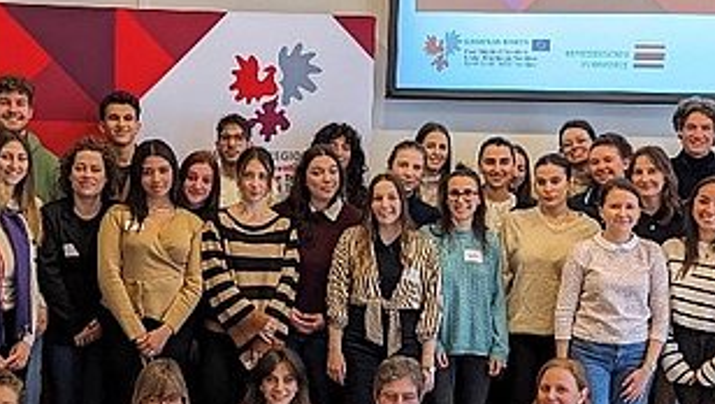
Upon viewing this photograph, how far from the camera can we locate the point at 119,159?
3988 millimetres

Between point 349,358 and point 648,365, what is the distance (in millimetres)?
950

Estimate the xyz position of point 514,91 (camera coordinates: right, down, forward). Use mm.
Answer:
(641, -457, 4818)

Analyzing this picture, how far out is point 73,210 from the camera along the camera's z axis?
148 inches

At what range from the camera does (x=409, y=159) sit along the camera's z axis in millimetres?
3933

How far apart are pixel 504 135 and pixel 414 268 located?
4.58 feet

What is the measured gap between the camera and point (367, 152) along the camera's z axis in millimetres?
4724

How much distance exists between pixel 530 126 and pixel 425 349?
1.51 metres

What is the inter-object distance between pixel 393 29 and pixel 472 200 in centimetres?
130

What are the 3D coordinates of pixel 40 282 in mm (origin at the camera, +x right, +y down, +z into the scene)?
(-1044, 266, 3705)

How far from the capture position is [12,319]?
3508 millimetres

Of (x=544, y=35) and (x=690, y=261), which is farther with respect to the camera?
(x=544, y=35)

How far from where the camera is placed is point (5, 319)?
3.49 m

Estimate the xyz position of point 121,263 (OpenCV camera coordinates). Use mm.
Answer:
(-769, 202, 3692)

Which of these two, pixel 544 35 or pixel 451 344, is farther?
pixel 544 35

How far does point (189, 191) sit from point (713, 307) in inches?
68.2

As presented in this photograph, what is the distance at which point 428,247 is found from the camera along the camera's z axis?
3.68 meters

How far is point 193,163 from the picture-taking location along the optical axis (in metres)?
3.78

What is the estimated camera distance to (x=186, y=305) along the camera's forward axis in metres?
3.67

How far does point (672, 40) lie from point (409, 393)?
214cm

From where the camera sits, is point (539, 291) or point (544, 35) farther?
point (544, 35)
